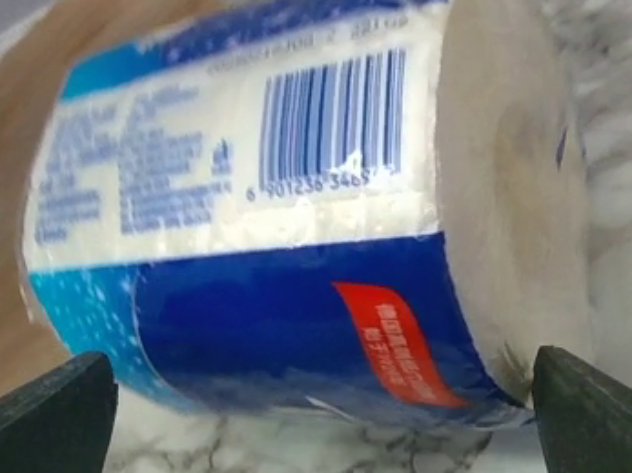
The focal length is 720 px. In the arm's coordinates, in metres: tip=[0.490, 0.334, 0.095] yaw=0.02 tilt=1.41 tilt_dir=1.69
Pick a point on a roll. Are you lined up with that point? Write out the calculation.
Roll: at (305, 202)
Spot straight below the gripper: (319, 369)
Offset right in the picture ≈ 0.017 m
Offset up in the picture ≈ 0.017 m
Picture right, in the arm's axes = (cos(yaw), sin(yaw)) = (cos(0.02), sin(0.02)) = (1.000, 0.020)
Picture up, in the arm's axes = (-sin(yaw), cos(yaw)) = (-0.020, 1.000)
Move = offset right · picture right + offset up · picture up = 0.017 · (1.000, 0.020) + 0.017 · (-0.020, 1.000) = (0.017, 0.017) m
New position = tip + move = (0.490, 0.334) + (0.017, 0.017) = (0.507, 0.351) m
Length of the move = √(0.017² + 0.017²) = 0.024 m
Lined up (within 0.02 m)? 0.024 ≥ 0.02, so no
